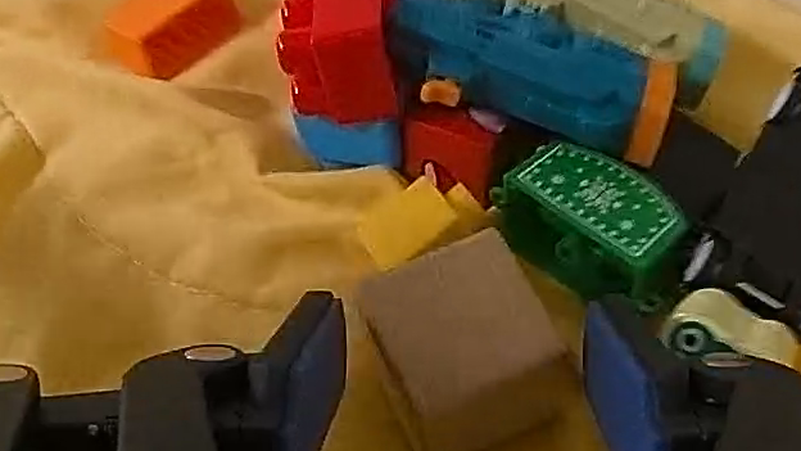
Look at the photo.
Which horizontal direction in the image must a gripper holding the teal toy go to deliver it to the red brick near (340, 7), right or left? left
A person faces the camera. To push the red brick near (340, 7) toward the tan wooden block near (462, 347), which way should they slide it, their right or left? left
